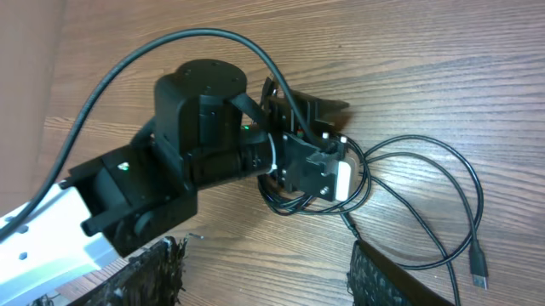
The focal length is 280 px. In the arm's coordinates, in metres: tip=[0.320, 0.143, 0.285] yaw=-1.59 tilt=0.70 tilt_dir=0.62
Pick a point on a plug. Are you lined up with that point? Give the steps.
Plug: pixel (479, 278)
Going straight down, the gripper lands at: (372, 202)
Error right in the picture: about 0.108 m
Error up in the picture: about -0.078 m
Picture right, in the arm's axes = (cos(yaw), sin(yaw)) = (cos(-1.59), sin(-1.59)) = (-0.019, -1.000)
Picture up, in the arm's axes = (-sin(yaw), cos(yaw)) = (1.000, -0.019)
Move = error right * picture right + error up * picture up = 0.108 * (-0.019, -1.000) + (-0.078) * (1.000, -0.019) = (-0.080, -0.107) m
New position = tip + move = (0.320, 0.143) + (-0.080, -0.107) = (0.240, 0.036) m
Distance to move = sqrt((-0.080)^2 + (-0.107)^2) = 0.134 m
Lined up (within 0.02 m)? 0.134 >= 0.02, so no
